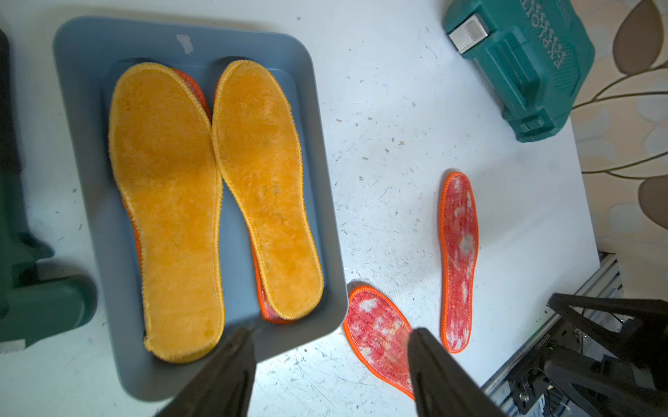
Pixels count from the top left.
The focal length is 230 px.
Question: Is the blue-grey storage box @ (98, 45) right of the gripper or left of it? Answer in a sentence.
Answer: I'm going with left.

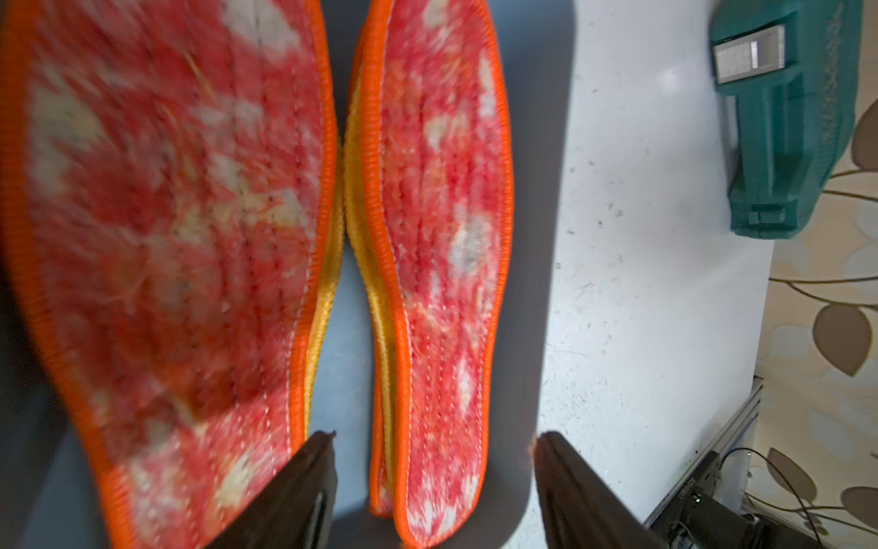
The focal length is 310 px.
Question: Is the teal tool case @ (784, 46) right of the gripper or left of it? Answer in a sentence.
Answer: I'm going with right.

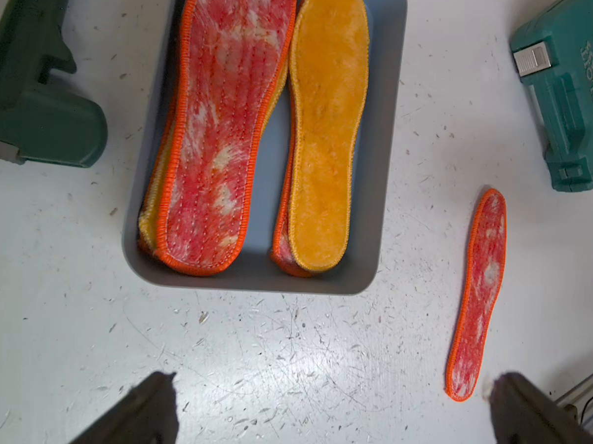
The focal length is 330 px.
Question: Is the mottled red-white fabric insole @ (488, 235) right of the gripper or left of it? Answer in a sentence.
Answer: I'm going with right.

